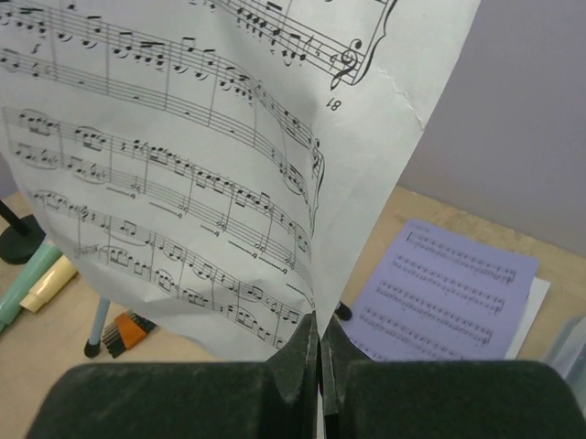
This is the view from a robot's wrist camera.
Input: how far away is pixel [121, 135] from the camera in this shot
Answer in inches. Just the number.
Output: 6.7
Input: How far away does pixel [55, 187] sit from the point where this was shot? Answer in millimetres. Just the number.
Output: 177
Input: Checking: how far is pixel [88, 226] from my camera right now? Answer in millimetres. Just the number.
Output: 182
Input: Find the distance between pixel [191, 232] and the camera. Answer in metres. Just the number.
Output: 0.179
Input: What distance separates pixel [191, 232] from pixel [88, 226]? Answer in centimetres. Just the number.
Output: 4.6
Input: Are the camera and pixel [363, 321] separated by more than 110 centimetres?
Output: no
